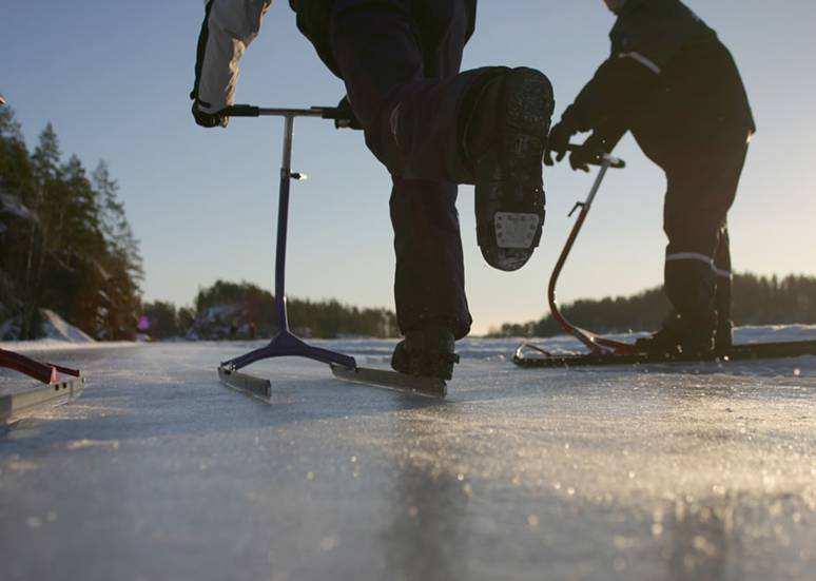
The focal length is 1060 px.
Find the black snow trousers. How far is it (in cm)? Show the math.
Pixel: (701, 230)
Endpoints: (697, 327), (710, 141)
Span in the image = sqrt((710 - 697)^2 + (327 - 141)^2) = 186 px
Actual span ≈ 79.5 cm
Distance from the camera = focal length * actual span / span in the image = 1060 * 79.5 / 186 = 453.1 cm
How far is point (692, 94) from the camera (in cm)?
458.2
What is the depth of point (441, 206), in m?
3.226
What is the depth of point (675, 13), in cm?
459.6
